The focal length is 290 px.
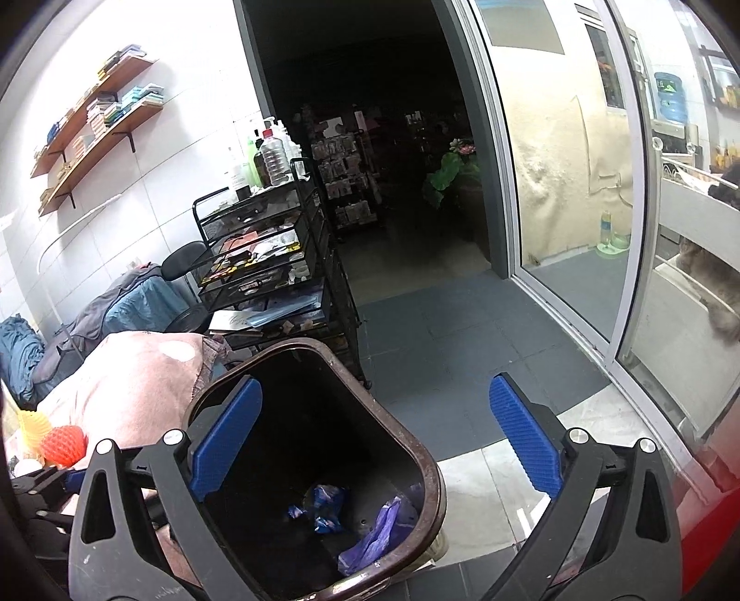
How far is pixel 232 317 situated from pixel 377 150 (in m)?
2.80

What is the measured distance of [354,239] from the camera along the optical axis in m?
2.89

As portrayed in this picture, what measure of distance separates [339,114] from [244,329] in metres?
2.87

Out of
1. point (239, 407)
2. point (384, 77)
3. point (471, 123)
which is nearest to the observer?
point (239, 407)

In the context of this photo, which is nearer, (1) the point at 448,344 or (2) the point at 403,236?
(1) the point at 448,344

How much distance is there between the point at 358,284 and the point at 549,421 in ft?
6.28

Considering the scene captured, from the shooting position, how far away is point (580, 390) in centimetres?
78.4

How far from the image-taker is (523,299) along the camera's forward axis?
1.33 meters

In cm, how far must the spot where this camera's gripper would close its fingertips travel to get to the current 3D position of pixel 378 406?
12.3

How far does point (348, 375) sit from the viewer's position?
0.915 feet

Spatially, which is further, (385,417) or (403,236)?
(403,236)

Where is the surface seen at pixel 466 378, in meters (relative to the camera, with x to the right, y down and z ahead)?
(0.351, 0.310, 1.027)

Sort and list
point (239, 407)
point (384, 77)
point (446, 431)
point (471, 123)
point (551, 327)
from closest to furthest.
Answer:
point (239, 407) < point (446, 431) < point (551, 327) < point (471, 123) < point (384, 77)

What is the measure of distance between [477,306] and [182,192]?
1591mm

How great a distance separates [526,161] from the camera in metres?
1.16

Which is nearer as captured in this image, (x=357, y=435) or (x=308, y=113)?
(x=357, y=435)

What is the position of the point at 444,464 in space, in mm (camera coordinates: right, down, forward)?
(210, 507, 742)

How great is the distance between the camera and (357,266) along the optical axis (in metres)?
2.23

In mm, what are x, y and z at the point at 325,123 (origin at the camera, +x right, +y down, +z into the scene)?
(-558, -1939, 2700)

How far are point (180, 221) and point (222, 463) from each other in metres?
1.49

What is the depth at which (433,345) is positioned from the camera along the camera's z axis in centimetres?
124.7

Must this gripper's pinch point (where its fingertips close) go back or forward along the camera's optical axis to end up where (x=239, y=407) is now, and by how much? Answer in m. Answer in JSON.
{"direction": "back", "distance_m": 0.041}

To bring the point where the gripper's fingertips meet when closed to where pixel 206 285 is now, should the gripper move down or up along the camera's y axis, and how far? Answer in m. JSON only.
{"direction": "up", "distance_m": 0.071}

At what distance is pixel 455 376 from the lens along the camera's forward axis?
105.1cm

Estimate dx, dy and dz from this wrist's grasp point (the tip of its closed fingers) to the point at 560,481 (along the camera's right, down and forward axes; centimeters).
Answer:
(4.9, 1.3, -7.7)

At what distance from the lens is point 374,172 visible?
3.03m

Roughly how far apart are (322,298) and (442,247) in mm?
1535
